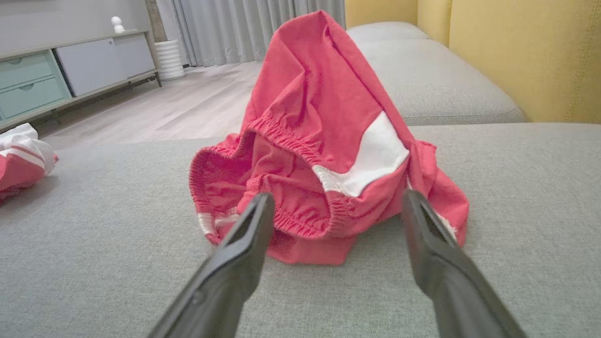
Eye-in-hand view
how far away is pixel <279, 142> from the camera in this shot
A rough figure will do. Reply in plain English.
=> The distance between the camera and pixel <279, 142> comes out to 23 centimeters.
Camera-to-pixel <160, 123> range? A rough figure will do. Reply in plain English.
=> From the viewpoint of this photo, pixel <160, 123> is 205 centimeters away.
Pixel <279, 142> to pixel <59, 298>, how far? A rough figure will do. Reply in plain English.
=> The distance separating pixel <279, 142> and pixel <59, 298> is roughly 20 centimeters.
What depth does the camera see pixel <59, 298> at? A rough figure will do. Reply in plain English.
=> As far as I can tell, pixel <59, 298> is 25 centimeters from the camera.
